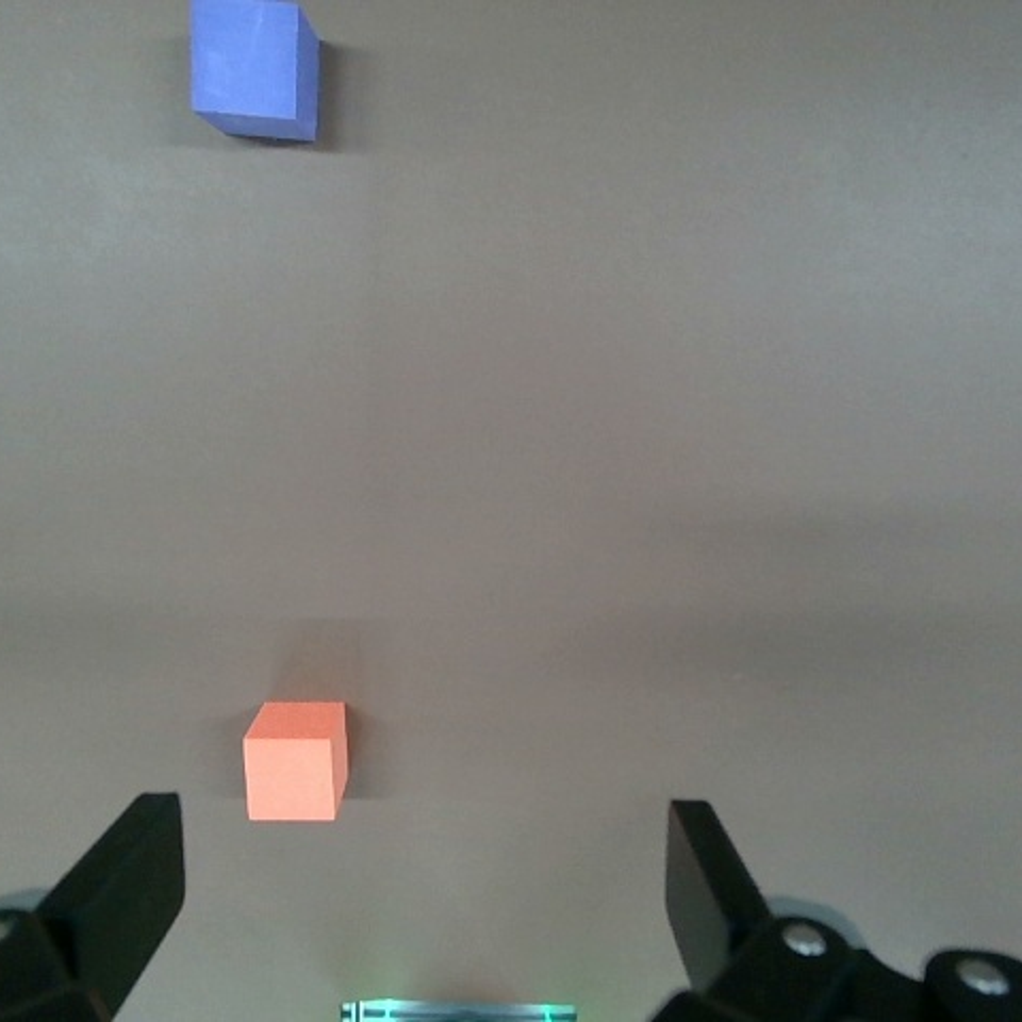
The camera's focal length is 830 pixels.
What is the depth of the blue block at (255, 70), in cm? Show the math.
Physical size ≈ 7.2 cm
Opposite edges: (192, 70), (318, 70)
Size in pixels = 318 - 192 = 126 px
Depth = focal length × physical size / size in pixels = 830 × 7.2 / 126 = 47.4 cm
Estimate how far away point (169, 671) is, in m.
0.61
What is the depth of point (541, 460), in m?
0.57
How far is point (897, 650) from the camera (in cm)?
60.8
